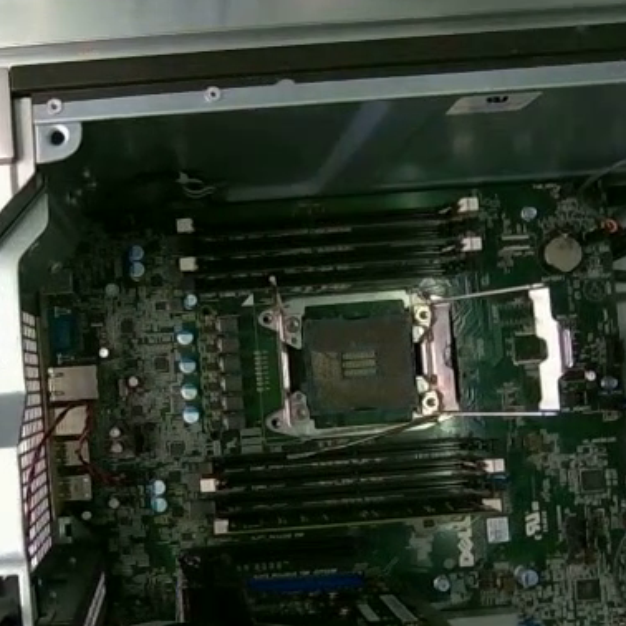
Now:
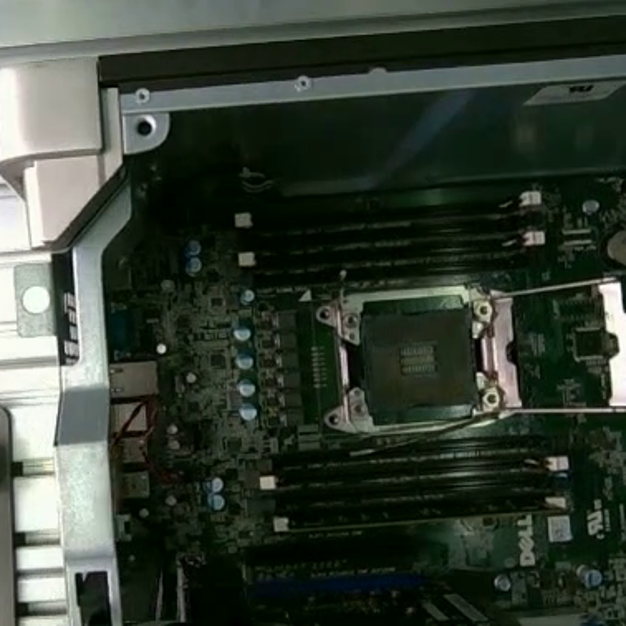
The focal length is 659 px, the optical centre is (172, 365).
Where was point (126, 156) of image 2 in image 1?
[39, 165]
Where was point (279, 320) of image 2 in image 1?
[221, 324]
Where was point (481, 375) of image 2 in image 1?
[421, 378]
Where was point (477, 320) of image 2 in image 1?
[417, 324]
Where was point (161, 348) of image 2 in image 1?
[103, 352]
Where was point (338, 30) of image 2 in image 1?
[283, 37]
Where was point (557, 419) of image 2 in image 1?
[496, 422]
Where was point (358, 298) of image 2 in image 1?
[300, 303]
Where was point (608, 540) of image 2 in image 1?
[545, 541]
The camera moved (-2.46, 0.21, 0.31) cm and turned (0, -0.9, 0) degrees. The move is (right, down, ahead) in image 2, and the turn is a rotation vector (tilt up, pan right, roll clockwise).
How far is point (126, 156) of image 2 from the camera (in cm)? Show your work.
In image 1: (39, 165)
Lens distortion: small
With the camera's turn undone = (39, 165) rotated by (0, 0.9, 0) degrees = (50, 166)
Parallax in x = 50 - 126 = -76 px
Pixels from centre = 50 - 172 = -122 px
Depth = (focal length * move right - pixels from centre * move ahead) / parallax = (659 * (-2.46) - (-122) * 0.31) / (-76) = (-1621.14 - (-37.82)) / (-76) = -1583.32 / (-76) = 20.8 cm
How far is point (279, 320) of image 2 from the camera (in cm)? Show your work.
In image 1: (221, 324)
Lens distortion: small
With the camera's turn undone = (221, 324) rotated by (0, 0.9, 0) degrees = (231, 324)
Parallax in x = 231 - 279 = -48 px
Pixels from centre = 231 - 172 = 59 px
Depth = (focal length * move right - pixels from centre * move ahead) / parallax = (659 * (-2.46) - 59 * 0.31) / (-48) = (-1621.14 - 18.29) / (-48) = -1639.43 / (-48) = 34.2 cm
